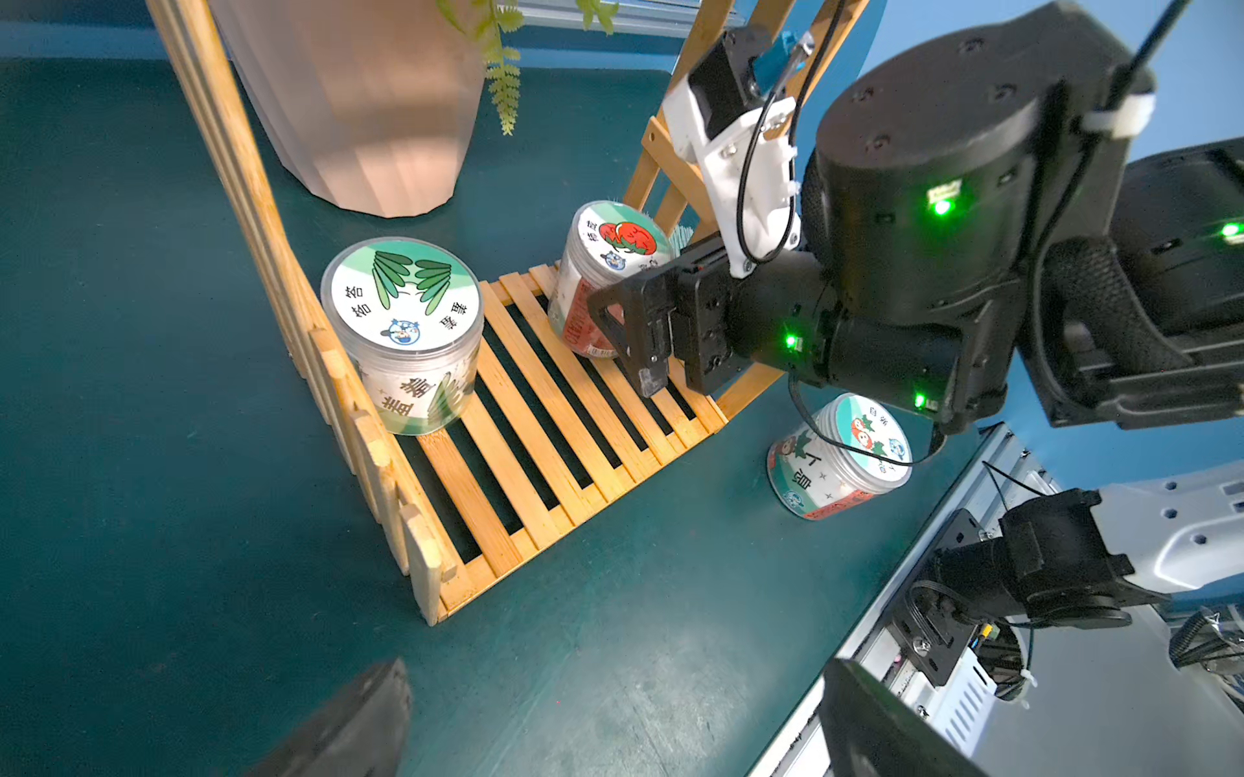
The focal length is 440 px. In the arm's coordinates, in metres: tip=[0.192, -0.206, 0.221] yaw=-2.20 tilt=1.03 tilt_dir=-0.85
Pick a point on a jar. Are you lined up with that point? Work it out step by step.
Jar: at (399, 292)
Where the gripper would land if it went straight down: (494, 682)
Offset right in the picture: about -0.087 m
Offset up in the picture: about 0.172 m
Picture right, in the arm's axes = (cos(yaw), sin(yaw)) = (cos(-2.20), sin(-2.20)) = (-0.589, -0.808)
Picture up, in the arm's axes = (-sin(yaw), cos(yaw)) = (0.808, -0.589)
Move = offset right * picture right + offset up * picture up = -0.087 * (-0.589, -0.808) + 0.172 * (0.808, -0.589) = (0.190, -0.031) m
New position = tip + move = (0.192, -0.206) + (0.190, -0.031) = (0.382, -0.237) m
Distance to move = sqrt(0.190^2 + (-0.031)^2) = 0.193 m
Lined up (within 0.02 m)? 0.193 >= 0.02, so no
